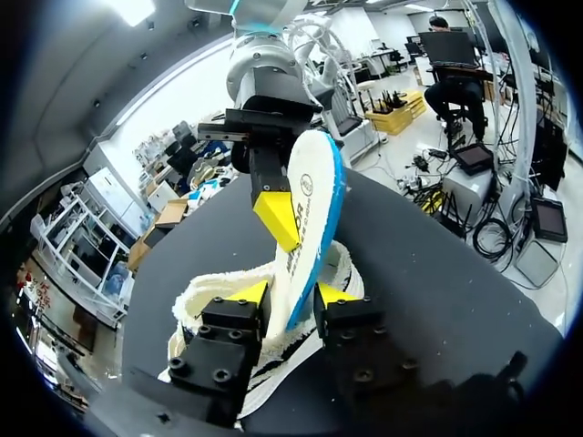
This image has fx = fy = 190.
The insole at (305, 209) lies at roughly 10.9 cm from the camera.
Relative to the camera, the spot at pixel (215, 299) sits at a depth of 7.9 cm.
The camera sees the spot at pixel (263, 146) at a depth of 14.5 cm.
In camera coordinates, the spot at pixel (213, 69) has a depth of 317.2 cm.
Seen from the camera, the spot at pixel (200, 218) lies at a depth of 48.8 cm.
